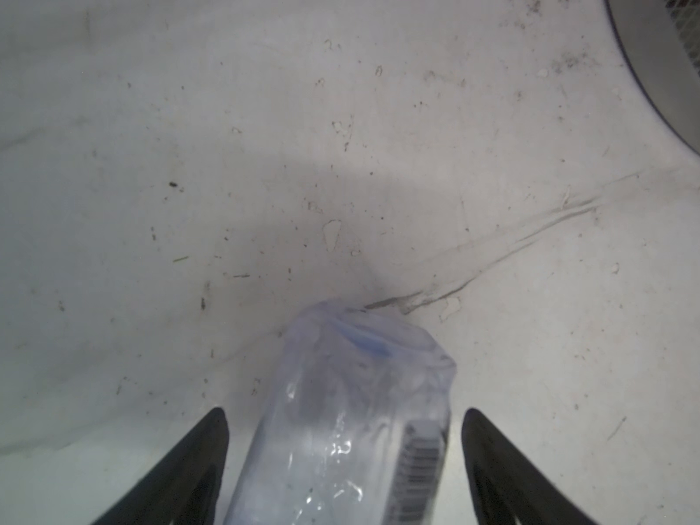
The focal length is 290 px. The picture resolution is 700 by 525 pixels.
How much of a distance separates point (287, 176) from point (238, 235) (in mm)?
27

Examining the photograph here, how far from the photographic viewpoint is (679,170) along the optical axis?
0.432 feet

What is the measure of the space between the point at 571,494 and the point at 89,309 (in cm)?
20.8

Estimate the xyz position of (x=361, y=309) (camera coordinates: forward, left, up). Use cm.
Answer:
(11.6, -0.4, -1.7)

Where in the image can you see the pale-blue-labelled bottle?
(358, 364)

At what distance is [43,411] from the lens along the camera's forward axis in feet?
0.342

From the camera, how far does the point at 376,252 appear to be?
11.6 cm

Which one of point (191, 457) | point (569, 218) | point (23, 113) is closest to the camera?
point (191, 457)

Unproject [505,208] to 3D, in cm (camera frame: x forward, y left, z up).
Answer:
(12.2, -6.4, 2.1)

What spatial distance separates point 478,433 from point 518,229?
0.077 meters

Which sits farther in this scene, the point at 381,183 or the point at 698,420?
the point at 698,420

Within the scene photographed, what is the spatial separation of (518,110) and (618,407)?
130mm

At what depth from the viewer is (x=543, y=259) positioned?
0.125 m

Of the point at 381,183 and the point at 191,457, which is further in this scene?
the point at 381,183

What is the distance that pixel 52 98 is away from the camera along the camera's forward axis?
0.100 meters

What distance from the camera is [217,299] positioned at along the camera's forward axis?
0.109 metres

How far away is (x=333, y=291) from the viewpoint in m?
0.115

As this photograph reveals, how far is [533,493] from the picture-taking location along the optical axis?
6.5cm
